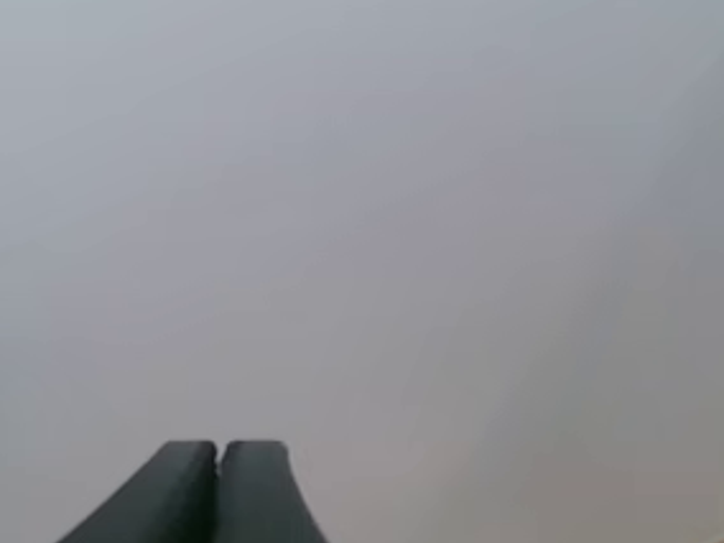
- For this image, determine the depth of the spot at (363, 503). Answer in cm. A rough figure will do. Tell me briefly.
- Approximately 67cm.
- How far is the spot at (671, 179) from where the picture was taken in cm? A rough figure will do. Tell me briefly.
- Depth: 63cm.
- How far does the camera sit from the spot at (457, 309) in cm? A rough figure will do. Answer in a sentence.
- That's 63cm.
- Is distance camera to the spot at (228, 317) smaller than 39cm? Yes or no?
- no
